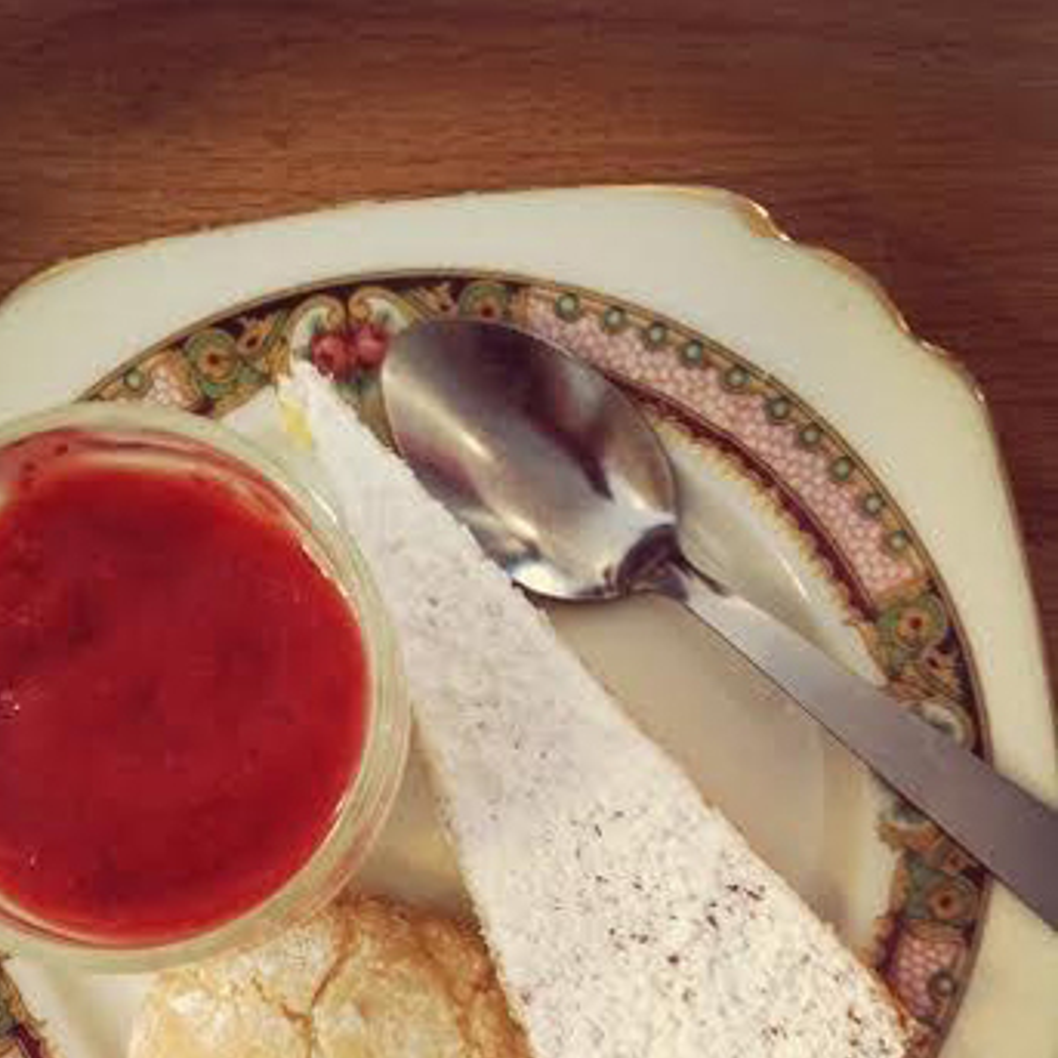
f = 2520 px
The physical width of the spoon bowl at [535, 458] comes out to 1.1 inches.
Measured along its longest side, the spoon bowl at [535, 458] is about 2.0 inches.
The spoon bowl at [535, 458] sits 14.1 inches from the camera.
